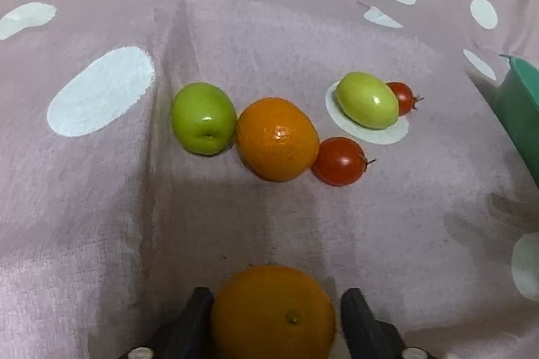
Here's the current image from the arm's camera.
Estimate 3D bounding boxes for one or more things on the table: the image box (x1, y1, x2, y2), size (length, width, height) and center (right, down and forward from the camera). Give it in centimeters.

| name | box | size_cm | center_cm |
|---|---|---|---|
| green apple | [171, 82, 237, 156] | [3.5, 3.1, 2.4] | [-3.6, -3.0, 16.2] |

